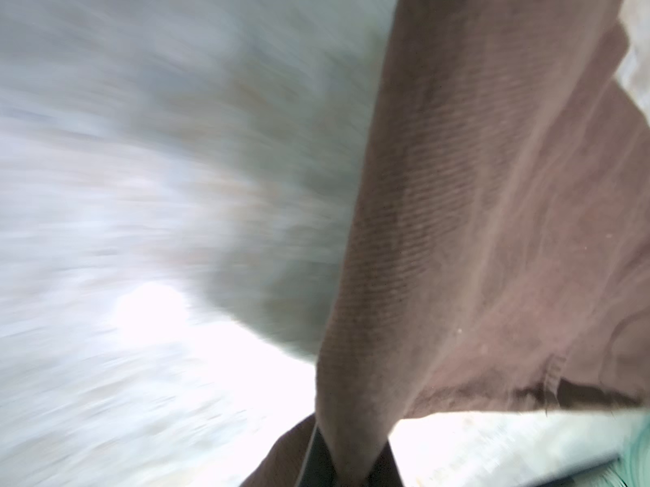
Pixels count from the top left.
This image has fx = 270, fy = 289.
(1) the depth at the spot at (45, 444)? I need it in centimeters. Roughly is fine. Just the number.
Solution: 15
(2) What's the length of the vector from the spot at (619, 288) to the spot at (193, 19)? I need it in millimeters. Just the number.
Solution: 388
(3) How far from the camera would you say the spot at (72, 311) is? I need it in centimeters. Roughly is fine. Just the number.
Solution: 13
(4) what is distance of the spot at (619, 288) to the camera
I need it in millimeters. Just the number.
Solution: 248
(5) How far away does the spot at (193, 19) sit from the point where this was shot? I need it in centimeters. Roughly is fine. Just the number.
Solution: 11
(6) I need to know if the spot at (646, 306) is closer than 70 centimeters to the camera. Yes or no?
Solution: Yes
